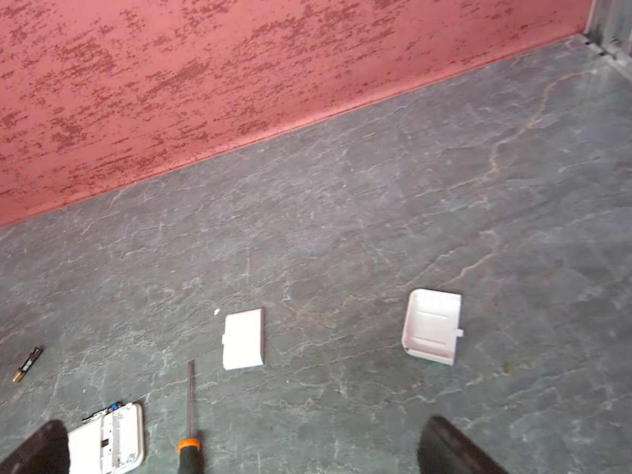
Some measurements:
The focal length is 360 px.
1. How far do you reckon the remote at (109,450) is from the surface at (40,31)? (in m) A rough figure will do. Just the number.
0.51
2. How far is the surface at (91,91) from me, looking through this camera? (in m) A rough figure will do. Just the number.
0.50
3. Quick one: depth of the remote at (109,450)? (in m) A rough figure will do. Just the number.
0.30
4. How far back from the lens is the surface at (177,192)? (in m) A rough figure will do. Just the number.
0.54
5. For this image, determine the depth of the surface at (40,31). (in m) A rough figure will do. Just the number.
0.43
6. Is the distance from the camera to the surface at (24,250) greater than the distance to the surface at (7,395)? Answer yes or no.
Yes
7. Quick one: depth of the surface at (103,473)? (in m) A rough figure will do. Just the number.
0.29
